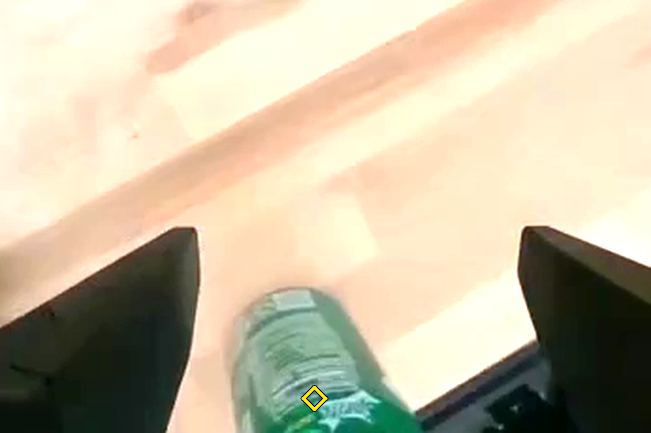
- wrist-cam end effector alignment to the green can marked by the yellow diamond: left 0.5 centimeters; down 9.8 centimeters
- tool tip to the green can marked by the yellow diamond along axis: 7.3 centimeters
